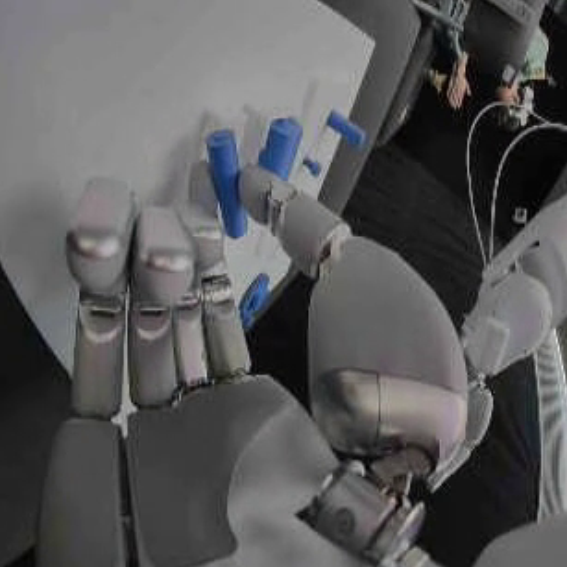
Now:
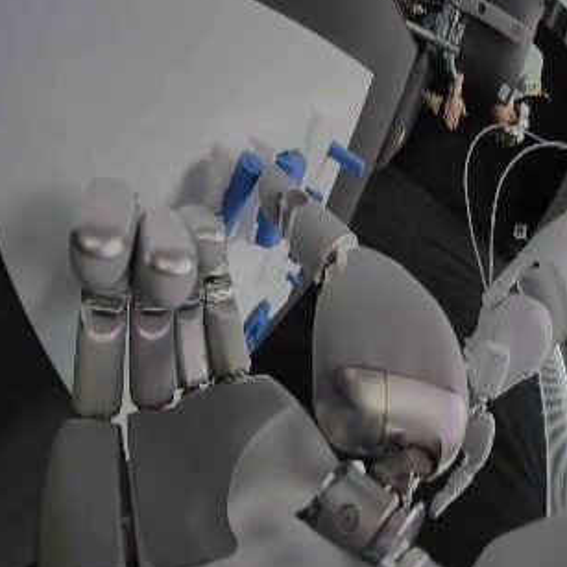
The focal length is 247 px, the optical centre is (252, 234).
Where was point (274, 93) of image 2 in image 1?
[270, 57]
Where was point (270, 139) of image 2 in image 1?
[264, 107]
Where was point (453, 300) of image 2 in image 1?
[452, 279]
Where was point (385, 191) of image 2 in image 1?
[386, 168]
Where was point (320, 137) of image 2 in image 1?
[318, 105]
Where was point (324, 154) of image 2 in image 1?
[322, 123]
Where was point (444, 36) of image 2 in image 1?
[448, 13]
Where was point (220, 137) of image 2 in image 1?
[210, 103]
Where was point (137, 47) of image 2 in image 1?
[127, 7]
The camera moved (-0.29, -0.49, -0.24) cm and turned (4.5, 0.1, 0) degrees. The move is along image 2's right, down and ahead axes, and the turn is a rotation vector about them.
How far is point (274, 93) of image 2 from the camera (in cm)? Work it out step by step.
Match in image 1: (270, 57)
Lens distortion: too large to triangulate
Depth ≈ 14.7 cm
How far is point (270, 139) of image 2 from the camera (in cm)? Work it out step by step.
Match in image 1: (264, 107)
Lens distortion: too large to triangulate
Depth ≈ 16.9 cm
